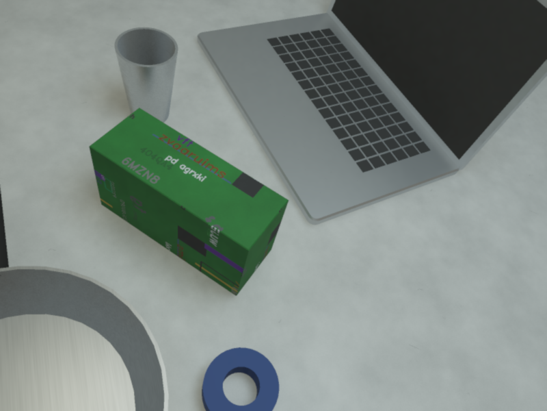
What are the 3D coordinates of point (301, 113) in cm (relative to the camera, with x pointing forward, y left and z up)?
(61.6, -3.6, 12.1)

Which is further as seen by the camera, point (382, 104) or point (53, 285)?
point (382, 104)

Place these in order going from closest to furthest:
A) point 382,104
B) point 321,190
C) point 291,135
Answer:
point 321,190, point 291,135, point 382,104

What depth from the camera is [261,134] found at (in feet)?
1.911

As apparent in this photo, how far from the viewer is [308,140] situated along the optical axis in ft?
1.939

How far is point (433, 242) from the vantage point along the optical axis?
21.64 inches

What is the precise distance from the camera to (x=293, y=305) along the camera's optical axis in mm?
474

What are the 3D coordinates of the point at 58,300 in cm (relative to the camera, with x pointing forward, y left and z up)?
(41.6, 19.0, -8.4)

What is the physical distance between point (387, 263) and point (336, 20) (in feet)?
1.382

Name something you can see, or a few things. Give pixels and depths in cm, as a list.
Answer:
- laptop (379, 91): 66.9 cm
- cup (148, 79): 50.4 cm
- box (187, 198): 41.0 cm

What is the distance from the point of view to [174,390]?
40.9 cm

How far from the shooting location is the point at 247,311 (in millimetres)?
462

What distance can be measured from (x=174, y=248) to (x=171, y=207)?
6.9 centimetres

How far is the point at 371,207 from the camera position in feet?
1.847

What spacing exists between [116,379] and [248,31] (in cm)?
51.1

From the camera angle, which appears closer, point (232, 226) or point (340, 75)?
point (232, 226)

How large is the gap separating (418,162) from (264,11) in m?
0.358

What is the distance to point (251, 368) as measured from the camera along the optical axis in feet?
1.353
